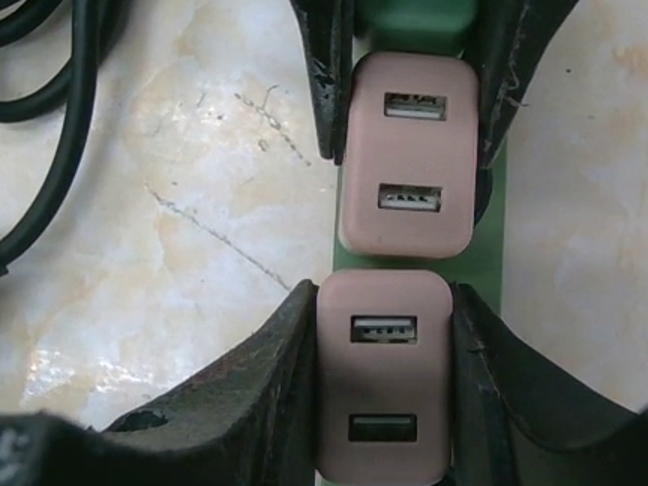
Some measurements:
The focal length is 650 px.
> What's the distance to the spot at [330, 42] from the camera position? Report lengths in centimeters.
Maybe 11.1cm.
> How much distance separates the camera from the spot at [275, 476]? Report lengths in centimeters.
Roughly 7.4cm.
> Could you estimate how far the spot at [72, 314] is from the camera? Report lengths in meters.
I'd estimate 0.213m.
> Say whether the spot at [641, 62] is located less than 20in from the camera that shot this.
yes
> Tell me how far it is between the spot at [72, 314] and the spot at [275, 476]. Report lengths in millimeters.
Roughly 156mm in a straight line.
